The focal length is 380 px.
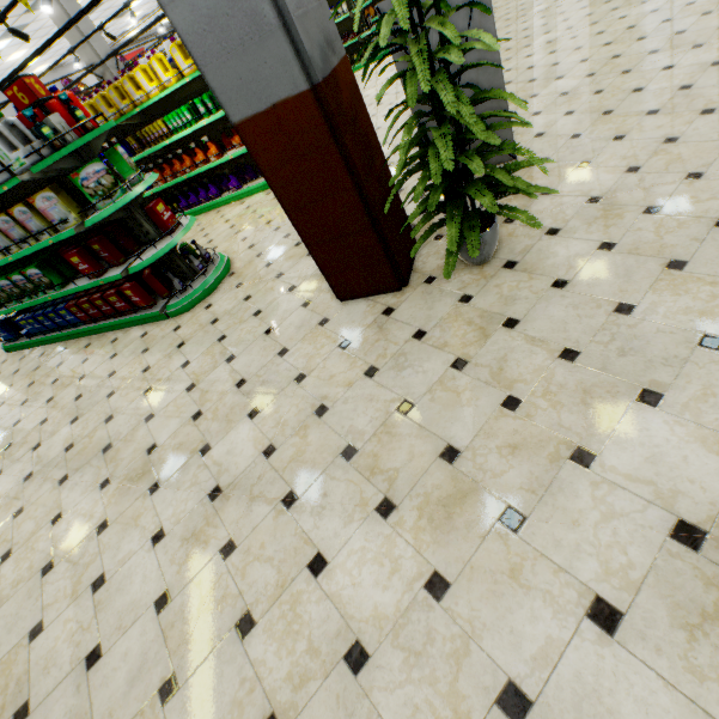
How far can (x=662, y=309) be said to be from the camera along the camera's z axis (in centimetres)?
208

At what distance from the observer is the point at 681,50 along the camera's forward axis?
393 centimetres

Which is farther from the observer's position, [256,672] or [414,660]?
[256,672]

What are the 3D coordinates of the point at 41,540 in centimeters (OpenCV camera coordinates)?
(-245, 139, 305)

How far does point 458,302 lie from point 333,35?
193cm

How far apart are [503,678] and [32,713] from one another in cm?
247

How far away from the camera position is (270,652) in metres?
1.80

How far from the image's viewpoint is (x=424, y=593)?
1685mm

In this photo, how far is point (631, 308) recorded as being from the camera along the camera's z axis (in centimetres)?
216

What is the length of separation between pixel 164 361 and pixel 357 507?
3042 mm

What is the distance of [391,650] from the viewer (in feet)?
5.27

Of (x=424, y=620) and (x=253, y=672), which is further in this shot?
(x=253, y=672)

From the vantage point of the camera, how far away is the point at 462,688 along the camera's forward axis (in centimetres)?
143

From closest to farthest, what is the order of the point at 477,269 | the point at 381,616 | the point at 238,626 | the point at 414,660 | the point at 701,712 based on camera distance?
the point at 701,712 → the point at 414,660 → the point at 381,616 → the point at 238,626 → the point at 477,269

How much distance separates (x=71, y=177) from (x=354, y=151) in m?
3.18

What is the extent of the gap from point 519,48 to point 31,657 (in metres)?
9.39

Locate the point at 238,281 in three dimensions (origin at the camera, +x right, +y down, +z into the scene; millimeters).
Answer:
(-1492, -971, 4762)

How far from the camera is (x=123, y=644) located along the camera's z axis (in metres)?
2.16

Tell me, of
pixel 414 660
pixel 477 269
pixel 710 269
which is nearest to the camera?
pixel 414 660

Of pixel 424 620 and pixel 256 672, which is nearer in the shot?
pixel 424 620

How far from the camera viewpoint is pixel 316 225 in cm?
291

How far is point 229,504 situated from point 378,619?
1.22m

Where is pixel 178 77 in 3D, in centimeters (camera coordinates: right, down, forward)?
(-285, -447, 601)
